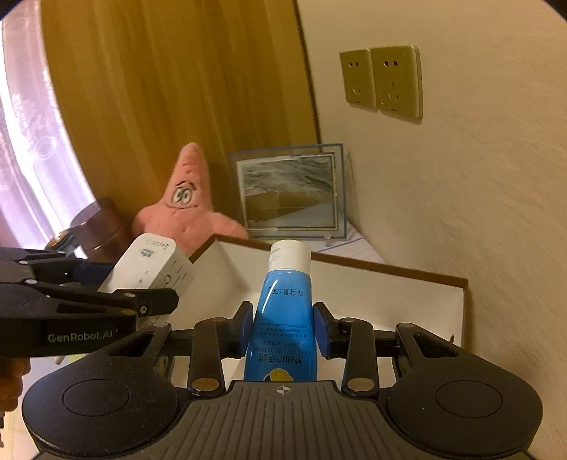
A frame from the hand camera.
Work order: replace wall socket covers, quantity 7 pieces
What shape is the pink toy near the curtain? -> It is shaped like a star, or starfish.
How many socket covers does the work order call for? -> The work order calls for 7 pieces.
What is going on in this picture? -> A black gripper holds a blue container with a white cap above an open white box, with a pink star-shaped toy and a framed item behind it.
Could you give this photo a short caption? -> Gripper holding a blue bottle
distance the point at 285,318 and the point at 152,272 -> approx 10.4 cm
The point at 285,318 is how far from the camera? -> Its depth is about 12.8 cm.
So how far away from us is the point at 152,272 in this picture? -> It's about 17.2 cm away.
